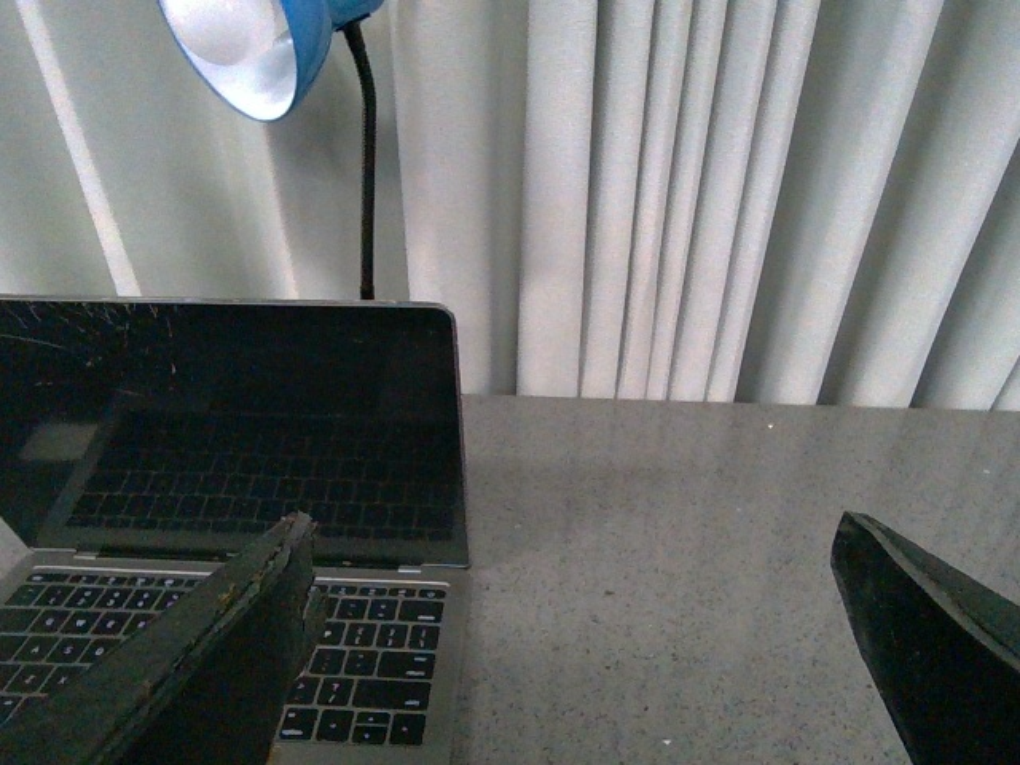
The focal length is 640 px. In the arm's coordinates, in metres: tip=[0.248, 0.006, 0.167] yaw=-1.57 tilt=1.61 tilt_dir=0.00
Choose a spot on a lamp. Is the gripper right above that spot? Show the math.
Lamp: pixel (257, 51)
Going straight down, the gripper lands: below the image
Gap right in the image: about -0.149 m
Gap up in the image: about 0.323 m
Image right, in the arm's axes = (cos(yaw), sin(yaw)) = (cos(-1.57), sin(-1.57)) = (0.001, -1.000)
Image up, in the arm's axes = (-sin(yaw), cos(yaw)) = (1.000, 0.001)
Move = gap right * image right + gap up * image up = -0.149 * (0.001, -1.000) + 0.323 * (1.000, 0.001) = (0.323, 0.149) m
Goal = tip + move = (0.248, 0.006) + (0.323, 0.149) = (0.571, 0.155) m
Distance to move = sqrt(0.323^2 + 0.149^2) = 0.356 m
Lined up (within 0.02 m)? 0.356 >= 0.02, so no
